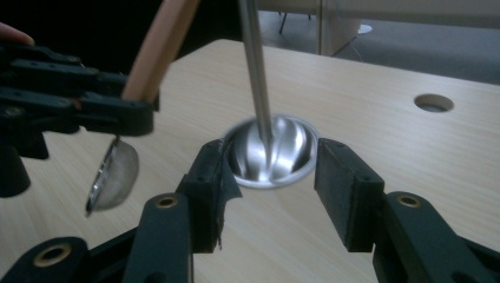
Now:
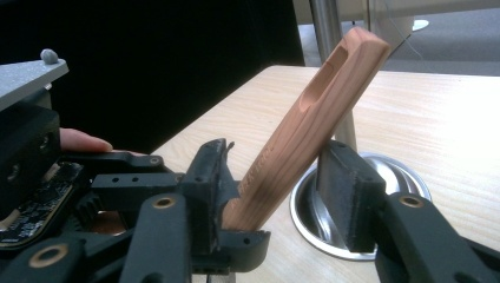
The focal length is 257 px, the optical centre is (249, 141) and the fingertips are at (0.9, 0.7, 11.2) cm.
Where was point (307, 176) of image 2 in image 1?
[234, 130]
